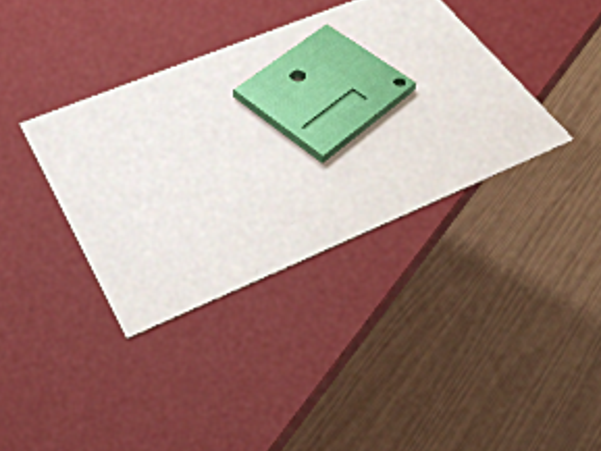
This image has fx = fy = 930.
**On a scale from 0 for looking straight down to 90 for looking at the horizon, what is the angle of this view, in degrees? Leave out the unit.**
36

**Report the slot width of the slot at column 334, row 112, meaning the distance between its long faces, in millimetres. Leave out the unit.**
18

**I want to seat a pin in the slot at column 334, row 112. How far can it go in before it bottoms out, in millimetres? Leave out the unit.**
3

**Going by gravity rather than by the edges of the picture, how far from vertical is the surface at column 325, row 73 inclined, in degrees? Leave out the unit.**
90

